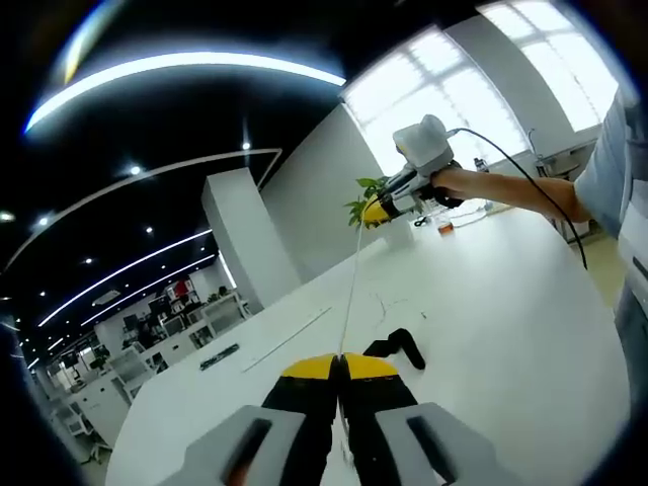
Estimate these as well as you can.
Which has more distance from the camera: the surface at (286, 154) or the surface at (471, 158)?
surface at (286, 154)
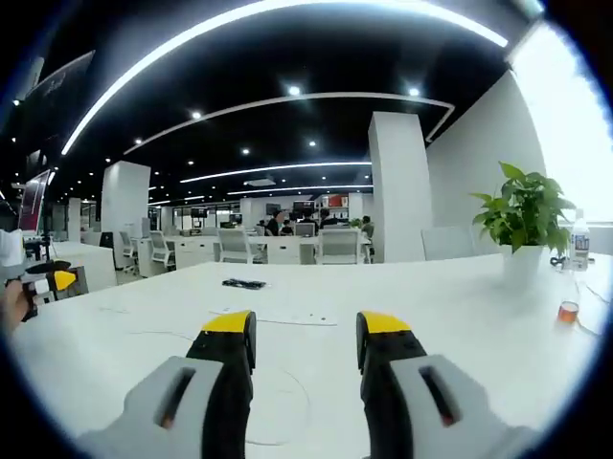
Which has more distance from the camera: the surface at (422, 86) or the surface at (259, 393)?
surface at (422, 86)
